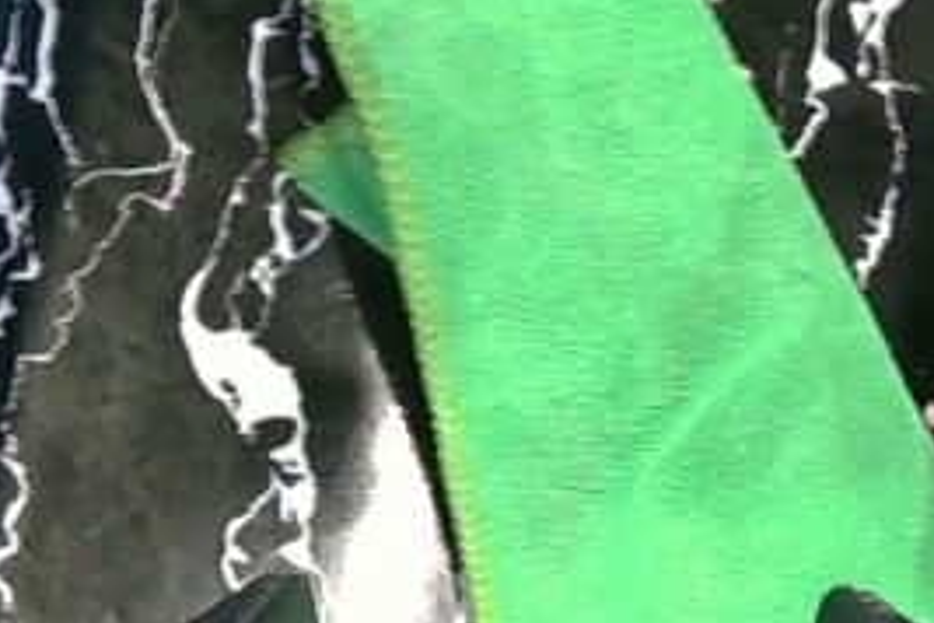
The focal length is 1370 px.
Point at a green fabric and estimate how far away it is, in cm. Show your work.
Position in the image: (683, 442)
Edge pixels: (466, 557), (914, 408)
Apparent size = √((914 − 466)² + (557 − 408)²) = 472 px
Actual size ≈ 10.5 cm
Depth = focal length × actual size / apparent size = 1370 × 10.5 / 472 = 30.5 cm
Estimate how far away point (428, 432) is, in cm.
28.4
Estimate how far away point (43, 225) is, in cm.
25.6
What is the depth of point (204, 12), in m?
0.26
